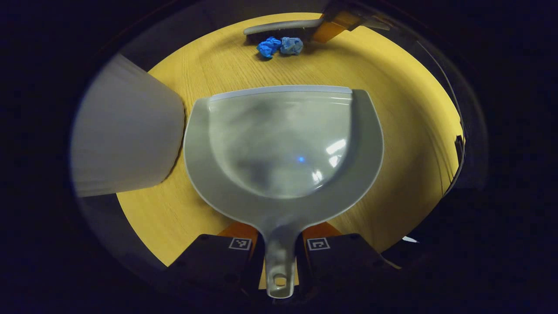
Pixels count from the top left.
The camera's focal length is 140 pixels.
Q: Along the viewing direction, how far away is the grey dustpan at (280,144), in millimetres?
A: About 151 mm.
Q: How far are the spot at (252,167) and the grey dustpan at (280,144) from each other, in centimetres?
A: About 4.3 cm, straight-line.
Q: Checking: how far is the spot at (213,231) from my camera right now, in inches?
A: I'd estimate 6.2 in.
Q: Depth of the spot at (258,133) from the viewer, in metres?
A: The camera is 0.152 m from the spot at (258,133).
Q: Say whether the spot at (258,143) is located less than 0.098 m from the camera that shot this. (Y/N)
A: N.
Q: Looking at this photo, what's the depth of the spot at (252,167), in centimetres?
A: Estimated at 15.1 cm.
